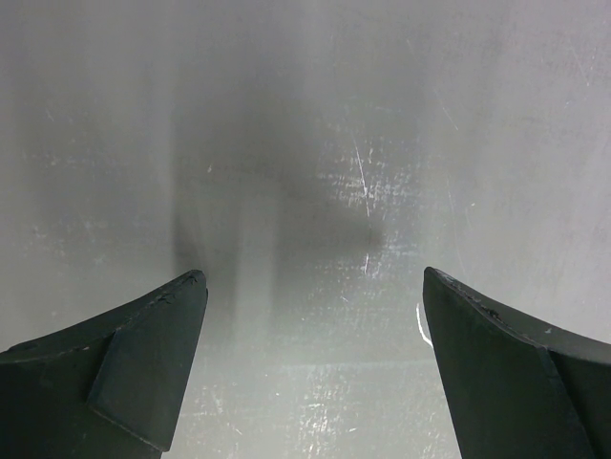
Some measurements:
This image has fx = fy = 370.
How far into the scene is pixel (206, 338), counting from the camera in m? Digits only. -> 0.162
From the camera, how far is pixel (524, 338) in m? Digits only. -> 0.079
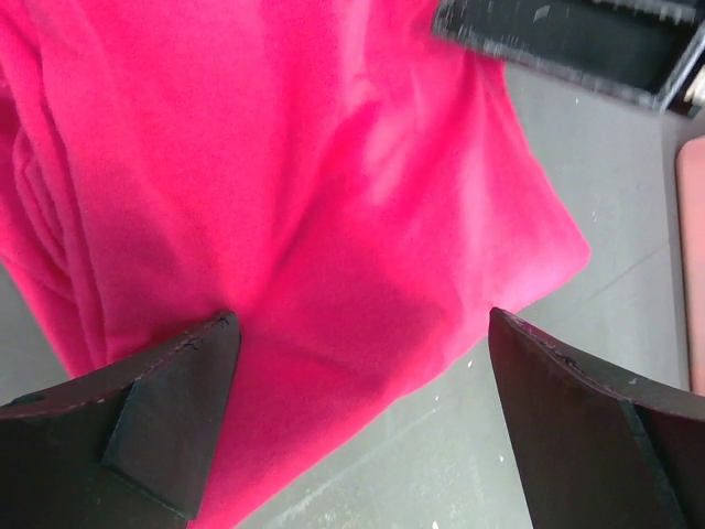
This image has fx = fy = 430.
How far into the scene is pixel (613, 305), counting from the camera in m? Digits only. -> 0.347
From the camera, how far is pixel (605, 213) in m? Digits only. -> 0.334
